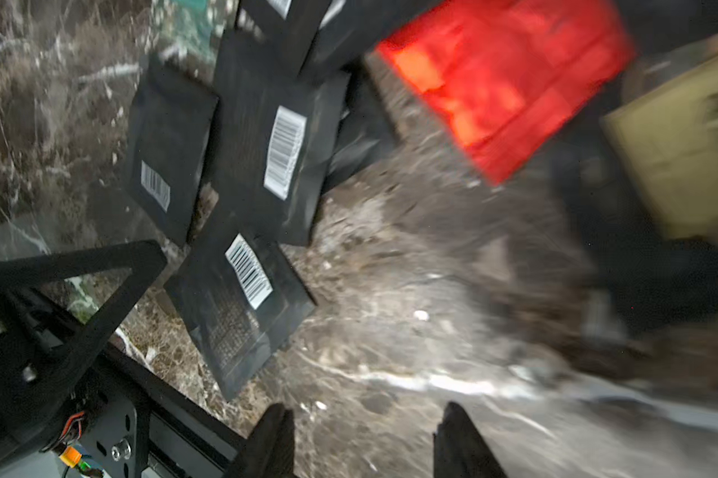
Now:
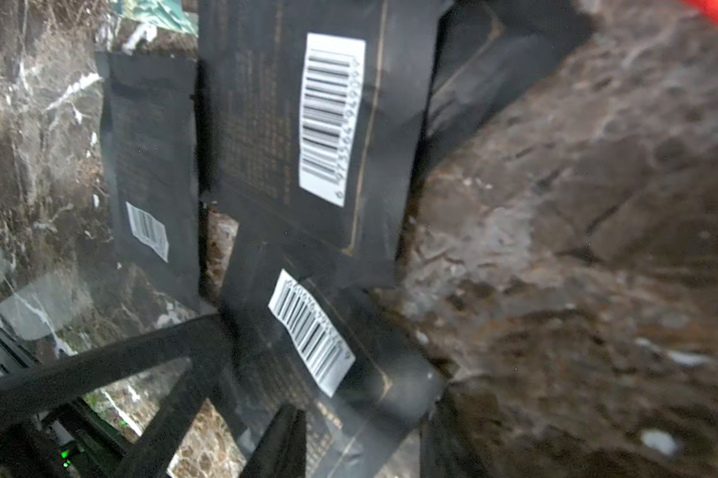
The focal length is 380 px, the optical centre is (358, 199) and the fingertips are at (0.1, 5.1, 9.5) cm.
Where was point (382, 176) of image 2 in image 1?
[307, 188]
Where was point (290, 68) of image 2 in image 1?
[267, 120]
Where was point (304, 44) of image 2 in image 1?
[276, 110]
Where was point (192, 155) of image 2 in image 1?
[202, 152]
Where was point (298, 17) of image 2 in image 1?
[275, 94]
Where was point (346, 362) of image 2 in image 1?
[267, 291]
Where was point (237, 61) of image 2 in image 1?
[237, 106]
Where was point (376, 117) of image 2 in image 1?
[307, 156]
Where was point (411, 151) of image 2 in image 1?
[321, 178]
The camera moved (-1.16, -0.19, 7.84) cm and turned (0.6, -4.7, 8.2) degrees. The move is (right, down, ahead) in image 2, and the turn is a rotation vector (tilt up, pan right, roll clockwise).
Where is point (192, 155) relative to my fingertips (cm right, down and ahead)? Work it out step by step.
In image 1: (202, 152)
Lens distortion: small
Without the rotation = (202, 152) rotated by (-0.6, 4.7, -8.2) degrees = (233, 177)
Shift in x = 233 - 192 = 41 px
Pixels from centre = 233 - 358 = -125 px
Depth = (focal length * move right - pixels from centre * move ahead) / shift = (380 * (-1.16) - (-125) * 7.84) / 41 = (-440.8 - (-980)) / 41 = 539.2 / 41 = 13.2 cm
Right of the camera = (x - centre x) * depth / focal length = (192 - 358) * 13.2 / 380 = -5.8 cm
Down from the camera = (y - centre y) * depth / focal length = (155 - 199) * 13.2 / 380 = -1.5 cm
From the fingertips = (right, down, depth) - fingertips = (-5.8, -1.5, 13.2) - (0.1, 5.1, 9.5) = (-5.9, -6.6, 3.7) cm
Between the fingers? no
